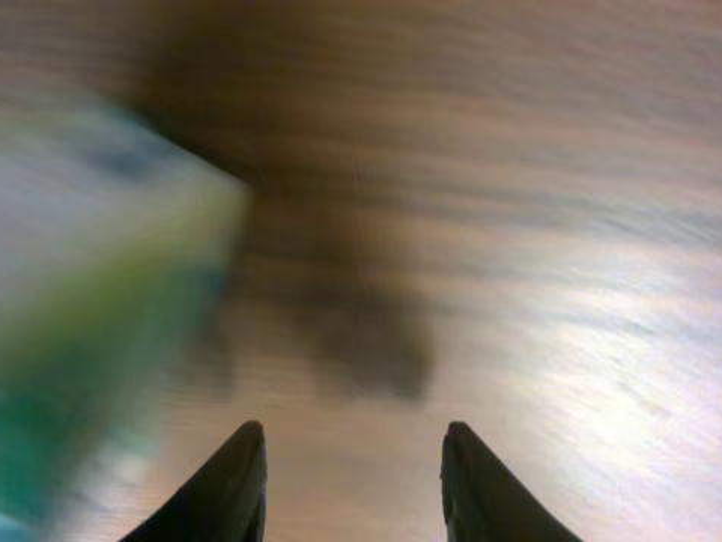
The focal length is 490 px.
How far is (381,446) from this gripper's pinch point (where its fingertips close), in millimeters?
19

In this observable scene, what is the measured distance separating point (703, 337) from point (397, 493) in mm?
74

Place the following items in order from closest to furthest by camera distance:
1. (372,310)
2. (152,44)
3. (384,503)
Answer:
(152,44)
(372,310)
(384,503)

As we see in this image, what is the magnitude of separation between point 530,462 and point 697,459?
0.123ft

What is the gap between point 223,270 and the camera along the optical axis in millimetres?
89

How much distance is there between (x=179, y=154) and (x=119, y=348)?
0.137 feet

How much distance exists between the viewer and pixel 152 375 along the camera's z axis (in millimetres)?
98

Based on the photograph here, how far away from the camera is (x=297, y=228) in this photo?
0.086m

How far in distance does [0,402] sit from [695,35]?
142 mm

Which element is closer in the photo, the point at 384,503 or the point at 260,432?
the point at 260,432

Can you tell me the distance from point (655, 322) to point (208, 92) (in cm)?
9.0

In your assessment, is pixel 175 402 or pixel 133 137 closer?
pixel 133 137

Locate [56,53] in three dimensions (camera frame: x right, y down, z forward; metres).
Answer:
(-0.046, -0.033, 0.072)

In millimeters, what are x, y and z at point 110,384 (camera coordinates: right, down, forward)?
(-52, 24, 99)

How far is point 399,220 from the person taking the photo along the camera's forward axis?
85 millimetres

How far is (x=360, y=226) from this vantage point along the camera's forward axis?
8.5 centimetres

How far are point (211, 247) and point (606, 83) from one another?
6.9cm

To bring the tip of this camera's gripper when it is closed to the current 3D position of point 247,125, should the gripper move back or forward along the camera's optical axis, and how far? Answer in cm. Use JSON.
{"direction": "back", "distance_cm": 1.8}

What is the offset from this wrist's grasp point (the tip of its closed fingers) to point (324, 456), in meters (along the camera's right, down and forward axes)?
(-0.006, 0.009, 0.018)

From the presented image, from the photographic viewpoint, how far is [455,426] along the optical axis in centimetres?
9.0

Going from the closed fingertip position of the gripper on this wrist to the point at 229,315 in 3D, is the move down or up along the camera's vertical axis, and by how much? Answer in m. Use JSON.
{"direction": "up", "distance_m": 0.026}

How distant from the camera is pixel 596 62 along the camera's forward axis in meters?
0.073

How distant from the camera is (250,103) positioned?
0.076m

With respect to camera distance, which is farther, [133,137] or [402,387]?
[402,387]

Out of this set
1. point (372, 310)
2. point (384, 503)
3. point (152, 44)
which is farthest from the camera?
point (384, 503)

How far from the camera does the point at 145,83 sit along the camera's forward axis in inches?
2.92

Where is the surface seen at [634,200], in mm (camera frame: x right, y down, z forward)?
(46, -12, 83)
